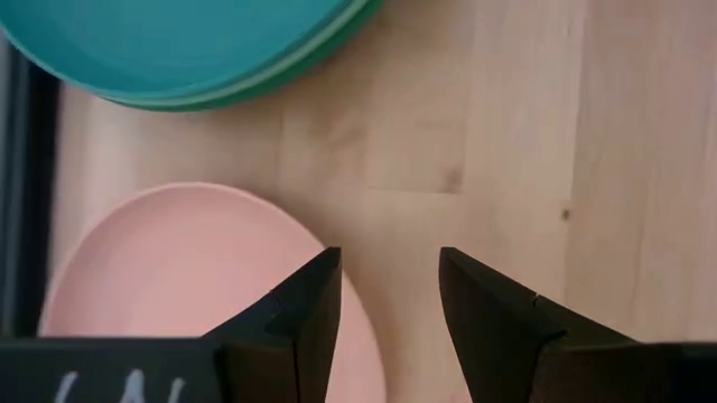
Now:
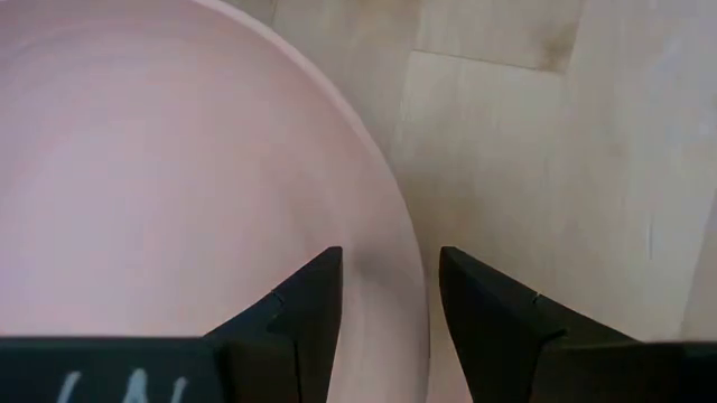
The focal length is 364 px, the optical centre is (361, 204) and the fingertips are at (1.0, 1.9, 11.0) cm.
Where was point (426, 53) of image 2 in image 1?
[374, 189]
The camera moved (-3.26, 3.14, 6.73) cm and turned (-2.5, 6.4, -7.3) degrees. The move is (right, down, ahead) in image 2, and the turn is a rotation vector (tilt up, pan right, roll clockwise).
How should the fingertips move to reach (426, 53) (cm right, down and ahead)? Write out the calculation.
Match in image 1: (374, 189)
Lens distortion: small
Corrected for the turn = (374, 189) rotated by (2.5, -6.4, 7.3) degrees = (336, 172)
Disparity in y = 172 - 53 = 119 px
Pixels from centre = 172 - 204 = -32 px
Depth = (focal length * move down - pixels from centre * move ahead) / disparity = (364 * 3.14 - (-32) * 6.73) / 119 = (1142.96 - (-215.36)) / 119 = 1358.32 / 119 = 11.4 cm
Right of the camera = (x - centre x) * depth / focal length = (426 - 361) * 11.4 / 364 = 2.0 cm
Down from the camera = (y - centre y) * depth / focal length = (53 - 204) * 11.4 / 364 = -4.7 cm
Offset = (right, down, depth) - fingertips = (2.0, -4.7, 11.4) - (1.0, 1.9, 11.0) = (1.0, -6.6, 0.4) cm
Would closing now pinch that exact spot? no
